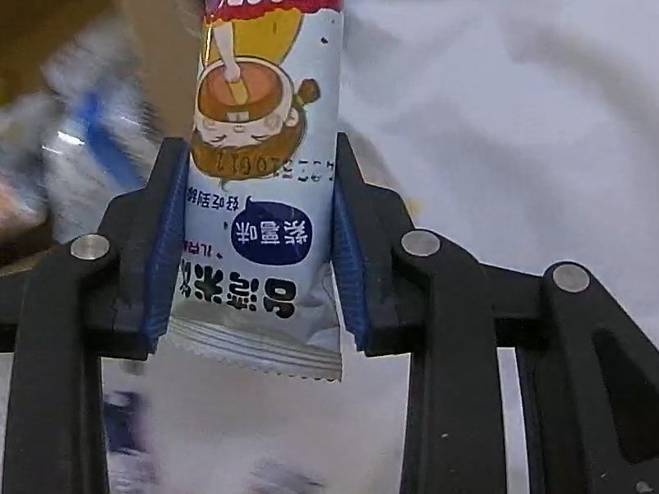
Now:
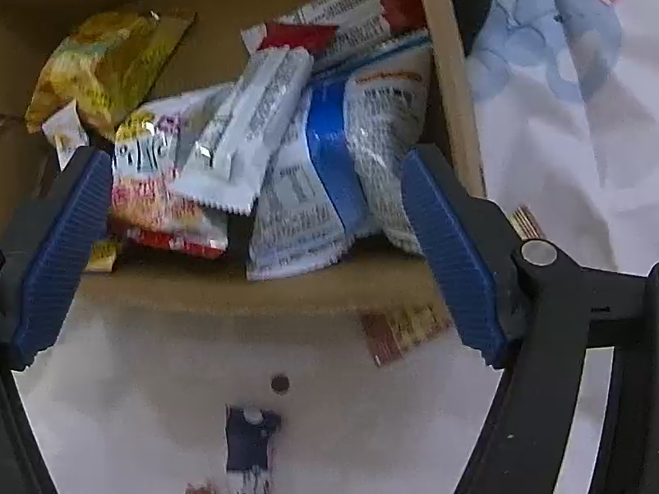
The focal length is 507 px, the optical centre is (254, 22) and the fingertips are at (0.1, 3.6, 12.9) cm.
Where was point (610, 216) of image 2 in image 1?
[375, 133]
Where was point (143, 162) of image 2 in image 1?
out of view
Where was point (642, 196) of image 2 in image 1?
[405, 107]
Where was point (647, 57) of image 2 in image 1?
out of view
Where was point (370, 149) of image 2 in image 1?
[131, 125]
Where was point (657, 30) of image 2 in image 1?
out of view
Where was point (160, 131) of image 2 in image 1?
out of view
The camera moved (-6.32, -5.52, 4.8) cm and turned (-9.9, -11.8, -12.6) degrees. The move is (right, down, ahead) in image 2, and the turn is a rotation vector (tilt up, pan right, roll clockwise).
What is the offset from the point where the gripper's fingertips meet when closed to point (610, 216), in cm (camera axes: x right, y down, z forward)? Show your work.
Match in image 1: (375, 133)
Lens distortion: too large to triangulate
Estimated depth ≈ 17.0 cm
Right of the camera ≈ 15.7 cm
Down from the camera ≈ 8.5 cm
From the fingertips = (right, down, depth) − fingertips = (15.7, 8.5, 17.0) − (0.1, 3.6, 12.9) = (15.6, 4.9, 4.1) cm
Would closing now pinch that exact spot? no
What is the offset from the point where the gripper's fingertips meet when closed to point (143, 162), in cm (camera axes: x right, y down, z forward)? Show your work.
Match in image 1: out of view, so can't triangulate
Estimated depth ≈ 23.6 cm
Right of the camera ≈ -5.4 cm
Down from the camera ≈ 6.8 cm
From the fingertips = (right, down, depth) − fingertips = (-5.4, 6.8, 23.6) − (0.1, 3.6, 12.9) = (-5.5, 3.2, 10.7) cm
Would closing now pinch that exact spot? no
